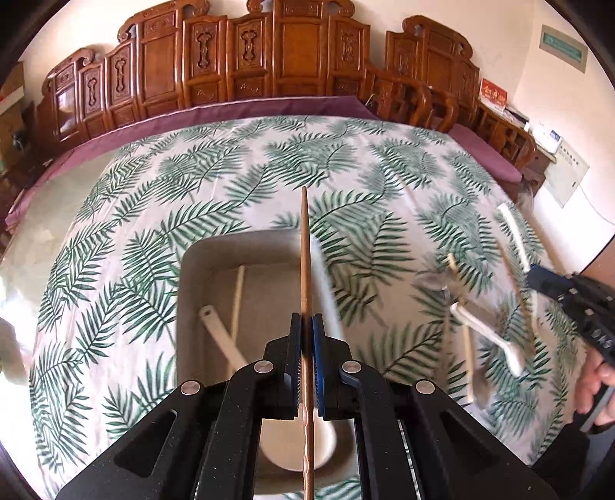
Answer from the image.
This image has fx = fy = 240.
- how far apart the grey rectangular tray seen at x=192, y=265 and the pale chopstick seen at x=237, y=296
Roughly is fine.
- 0.05 m
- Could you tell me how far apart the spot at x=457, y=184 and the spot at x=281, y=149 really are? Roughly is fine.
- Roughly 0.36 m in a straight line.
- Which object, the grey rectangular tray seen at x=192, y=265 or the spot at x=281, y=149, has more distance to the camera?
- The more distant is the spot at x=281, y=149.
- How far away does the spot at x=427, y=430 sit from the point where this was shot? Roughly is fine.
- Somewhere near 0.05 m.
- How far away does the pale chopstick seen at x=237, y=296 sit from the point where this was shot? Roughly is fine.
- It's about 0.22 m away.
